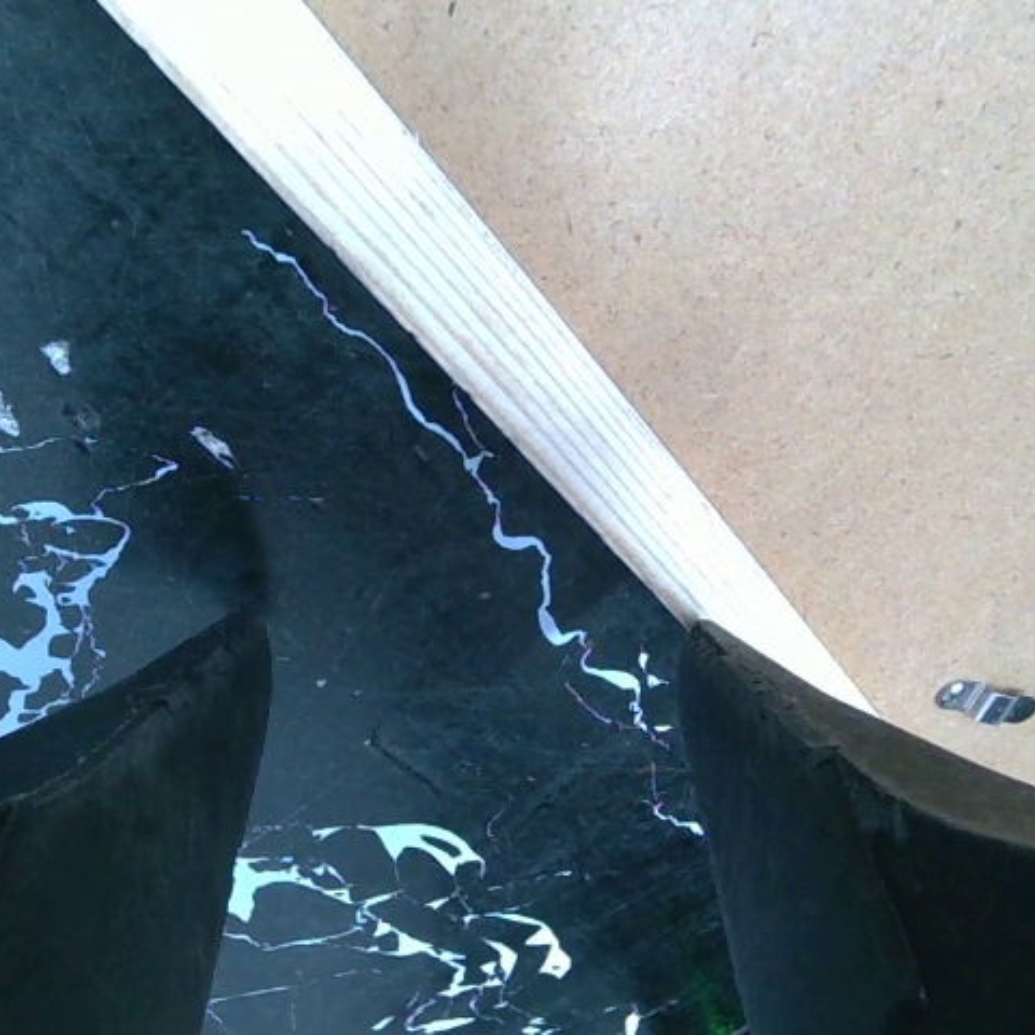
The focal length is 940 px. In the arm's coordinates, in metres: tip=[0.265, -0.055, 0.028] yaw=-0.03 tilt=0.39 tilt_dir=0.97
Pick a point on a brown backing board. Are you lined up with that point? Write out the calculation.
Brown backing board: at (969, 253)
Spot straight below the gripper: (455, 592)
Error right in the picture ≈ 0.076 m
Error up in the picture ≈ 0.056 m
Picture right, in the arm's axes = (cos(yaw), sin(yaw)) = (cos(-0.03), sin(-0.03)) = (1.000, -0.030)
Picture up, in the arm's axes = (-sin(yaw), cos(yaw)) = (0.030, 1.000)
Move = error right * picture right + error up * picture up = 0.076 * (1.000, -0.030) + 0.056 * (0.030, 1.000) = (0.078, 0.054) m
Target = tip + move = (0.265, -0.055) + (0.078, 0.054) = (0.343, -0.001) m
Distance to move = sqrt(0.078^2 + 0.054^2) = 0.095 m
Lined up (within 0.02 m)? 0.095 >= 0.02, so no
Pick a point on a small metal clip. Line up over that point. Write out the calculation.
Small metal clip: at (975, 699)
Spot straight below the gripper: (455, 592)
Error right in the picture ≈ 0.105 m
Error up in the picture ≈ -0.036 m
Picture right, in the arm's axes = (cos(yaw), sin(yaw)) = (cos(-0.03), sin(-0.03)) = (1.000, -0.030)
Picture up, in the arm's axes = (-sin(yaw), cos(yaw)) = (0.030, 1.000)
Move = error right * picture right + error up * picture up = 0.105 * (1.000, -0.030) + (-0.036) * (0.030, 1.000) = (0.104, -0.039) m
Target = tip + move = (0.265, -0.055) + (0.104, -0.039) = (0.369, -0.094) m
Distance to move = sqrt(0.104^2 + (-0.039)^2) = 0.111 m
Lined up already (within 0.02 m)? 0.111 >= 0.02, so no
